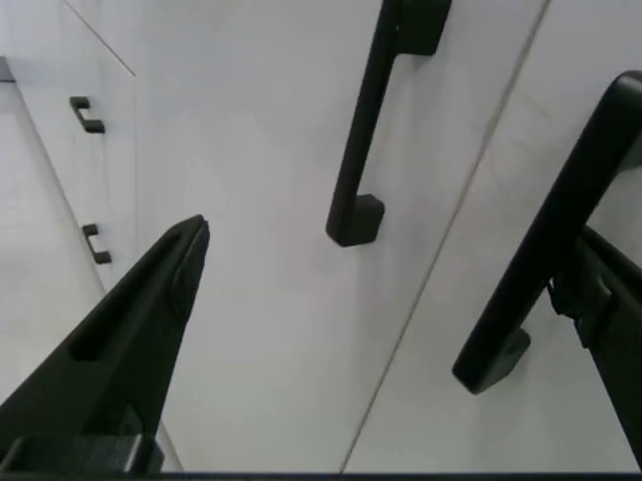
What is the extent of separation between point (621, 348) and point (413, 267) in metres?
0.09

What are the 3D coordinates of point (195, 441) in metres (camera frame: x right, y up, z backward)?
(-0.132, -0.214, -0.470)

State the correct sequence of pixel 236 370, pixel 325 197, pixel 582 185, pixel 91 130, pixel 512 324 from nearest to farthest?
pixel 582 185, pixel 512 324, pixel 325 197, pixel 236 370, pixel 91 130

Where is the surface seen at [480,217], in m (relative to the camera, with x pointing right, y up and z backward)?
(0.054, 0.008, -0.144)

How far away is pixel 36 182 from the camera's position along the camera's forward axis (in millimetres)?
1186

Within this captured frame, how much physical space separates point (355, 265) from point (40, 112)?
3.722ft

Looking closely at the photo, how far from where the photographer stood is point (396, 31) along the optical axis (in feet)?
0.46

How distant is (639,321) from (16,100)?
1.94 meters

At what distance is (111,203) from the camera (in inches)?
24.18

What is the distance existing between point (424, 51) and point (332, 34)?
0.190 feet

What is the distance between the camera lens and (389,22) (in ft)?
0.46

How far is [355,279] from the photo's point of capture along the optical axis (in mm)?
205

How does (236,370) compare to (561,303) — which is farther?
(236,370)

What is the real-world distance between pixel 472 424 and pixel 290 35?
0.19 meters

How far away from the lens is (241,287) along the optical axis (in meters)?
0.31

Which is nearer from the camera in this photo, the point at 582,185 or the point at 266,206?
the point at 582,185

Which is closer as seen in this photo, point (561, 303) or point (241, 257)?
point (561, 303)

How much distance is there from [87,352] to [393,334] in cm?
13.3

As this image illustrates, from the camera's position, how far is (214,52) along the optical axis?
0.942ft

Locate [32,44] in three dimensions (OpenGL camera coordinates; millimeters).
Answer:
(-629, 430, -989)

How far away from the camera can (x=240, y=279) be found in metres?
0.31

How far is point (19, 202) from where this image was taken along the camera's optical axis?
110.2cm

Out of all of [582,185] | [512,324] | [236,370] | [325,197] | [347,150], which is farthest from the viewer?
[236,370]
